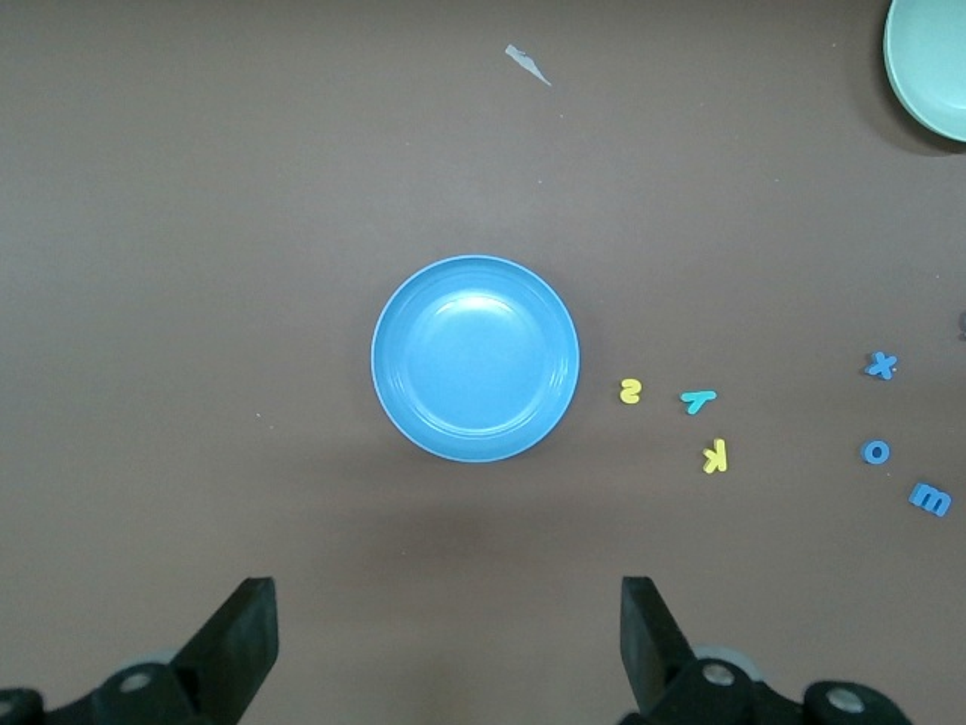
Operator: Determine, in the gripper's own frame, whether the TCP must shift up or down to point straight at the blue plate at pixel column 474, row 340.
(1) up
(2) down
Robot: 1
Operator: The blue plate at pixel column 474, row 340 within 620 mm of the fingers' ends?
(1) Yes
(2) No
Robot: 1
